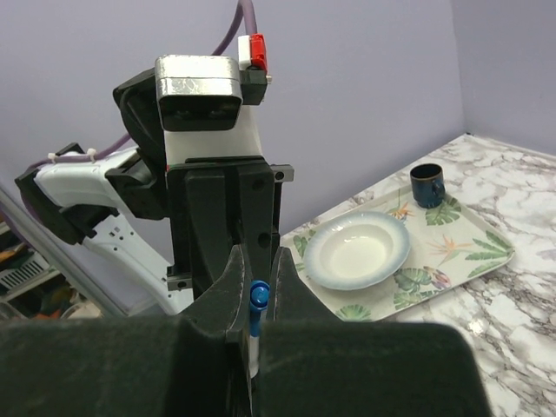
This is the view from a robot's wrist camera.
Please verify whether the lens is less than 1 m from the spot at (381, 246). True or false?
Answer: True.
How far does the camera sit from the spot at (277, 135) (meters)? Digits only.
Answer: 0.788
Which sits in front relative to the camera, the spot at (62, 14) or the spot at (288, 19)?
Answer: spot at (62, 14)
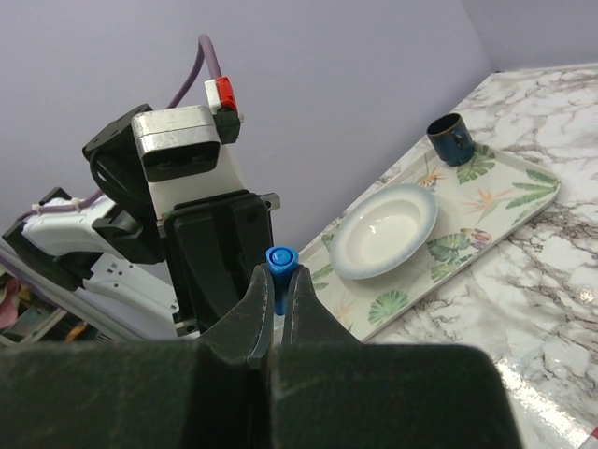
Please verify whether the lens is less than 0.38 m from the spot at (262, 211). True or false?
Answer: True.
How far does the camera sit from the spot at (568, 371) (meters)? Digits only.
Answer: 0.357
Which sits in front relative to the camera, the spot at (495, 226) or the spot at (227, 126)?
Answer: spot at (227, 126)
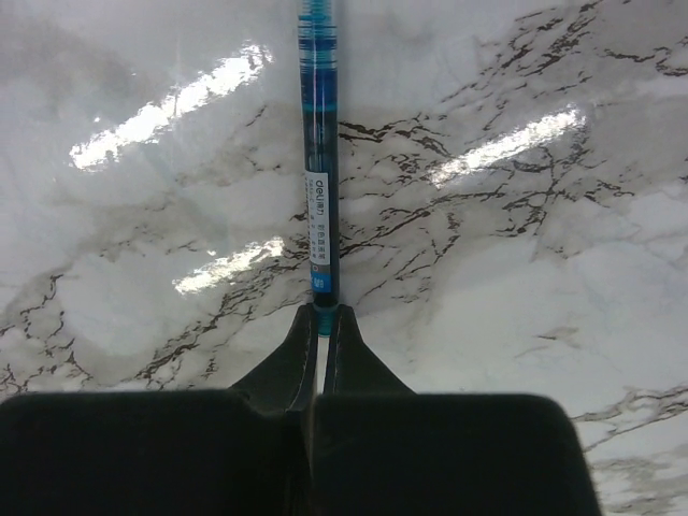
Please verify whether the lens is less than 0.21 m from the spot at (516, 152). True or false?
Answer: True.
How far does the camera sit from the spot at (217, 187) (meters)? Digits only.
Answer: 0.130
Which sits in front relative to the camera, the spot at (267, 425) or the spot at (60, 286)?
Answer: spot at (267, 425)
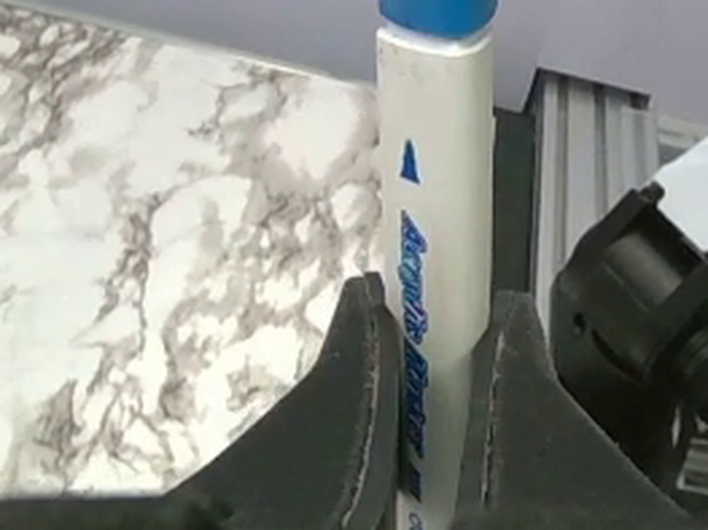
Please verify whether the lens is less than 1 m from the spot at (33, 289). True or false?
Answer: True.
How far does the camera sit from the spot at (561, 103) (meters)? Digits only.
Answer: 0.794
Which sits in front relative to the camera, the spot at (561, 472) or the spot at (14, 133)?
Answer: spot at (561, 472)
